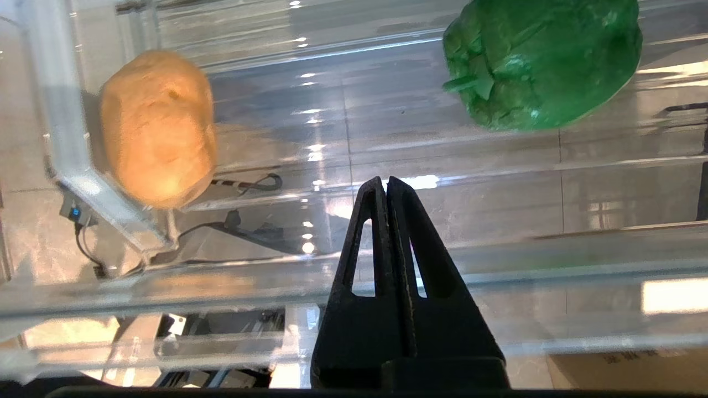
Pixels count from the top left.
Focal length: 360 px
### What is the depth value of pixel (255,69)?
10.9 in

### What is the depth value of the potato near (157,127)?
7.7 in

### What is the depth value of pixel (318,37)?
10.6 in

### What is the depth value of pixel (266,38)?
10.8 in

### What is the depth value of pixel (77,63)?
8.4 in

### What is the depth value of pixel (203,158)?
8.5 in

